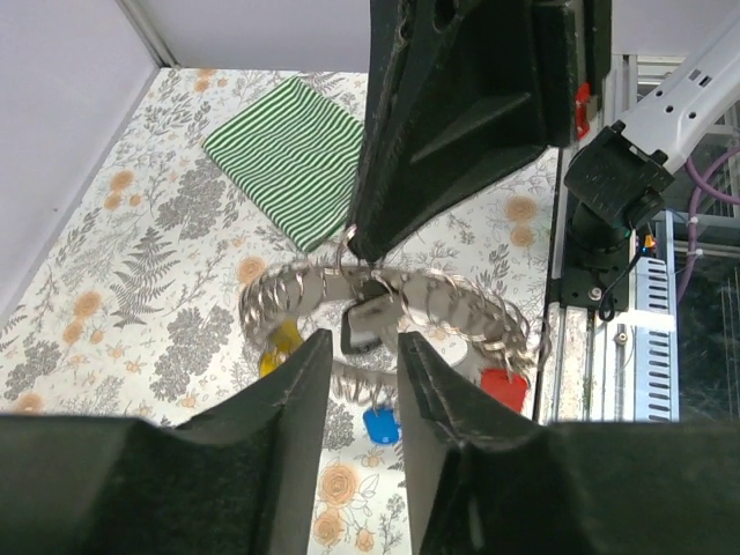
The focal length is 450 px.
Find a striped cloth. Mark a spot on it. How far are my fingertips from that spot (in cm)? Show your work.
Where the fingertips would meet: pixel (361, 339), depth ~ 14.9 cm
Striped cloth: pixel (289, 150), depth ~ 66.3 cm
Forward = object depth - fingertip depth = 66.3 - 14.9 = 51.4 cm
Right of the fingertips ~ -11.9 cm
Down from the fingertips ~ -21.4 cm
Distance = sqrt(forward**2 + right**2 + down**2) = sqrt(51.4**2 + (-11.9)**2 + (-21.4)**2) = 56.9 cm
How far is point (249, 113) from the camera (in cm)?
69.9
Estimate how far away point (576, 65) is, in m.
0.141
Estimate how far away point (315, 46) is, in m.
0.769
